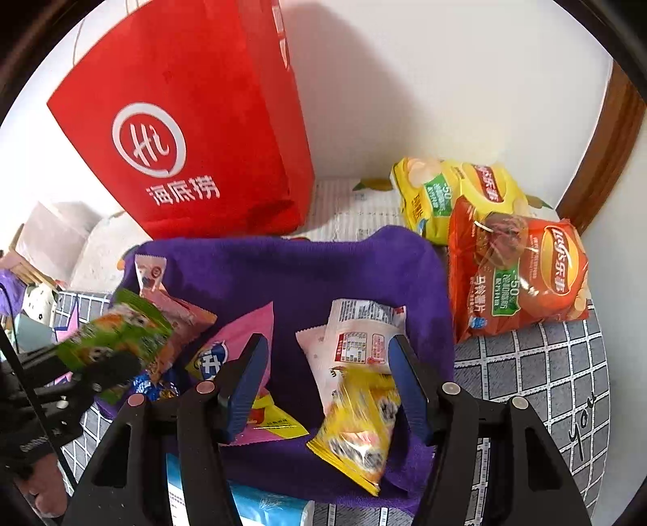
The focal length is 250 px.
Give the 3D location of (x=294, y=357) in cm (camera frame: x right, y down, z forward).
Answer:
(-2.8, 7.0, 20.4)

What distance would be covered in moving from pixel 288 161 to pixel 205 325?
0.560 ft

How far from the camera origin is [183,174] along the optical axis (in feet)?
0.608

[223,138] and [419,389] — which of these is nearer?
[419,389]

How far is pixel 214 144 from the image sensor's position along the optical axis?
0.160 metres

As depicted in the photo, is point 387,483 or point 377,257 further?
point 377,257

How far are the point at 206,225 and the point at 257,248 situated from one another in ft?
0.256

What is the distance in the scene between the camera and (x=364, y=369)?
165 millimetres

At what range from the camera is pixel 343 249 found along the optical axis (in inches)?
8.64

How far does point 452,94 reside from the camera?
207mm

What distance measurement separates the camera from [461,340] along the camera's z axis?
182 mm

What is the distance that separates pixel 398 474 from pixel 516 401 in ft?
0.386

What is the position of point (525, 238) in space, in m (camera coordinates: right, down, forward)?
(0.169, -0.031, 0.163)

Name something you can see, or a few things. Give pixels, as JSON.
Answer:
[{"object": "shiny yellow packet", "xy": [358, 425]}]

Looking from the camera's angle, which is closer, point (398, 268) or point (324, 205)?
point (398, 268)

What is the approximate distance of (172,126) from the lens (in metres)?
0.139

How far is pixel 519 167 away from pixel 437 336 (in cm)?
31.9

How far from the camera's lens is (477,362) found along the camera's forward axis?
0.598 ft
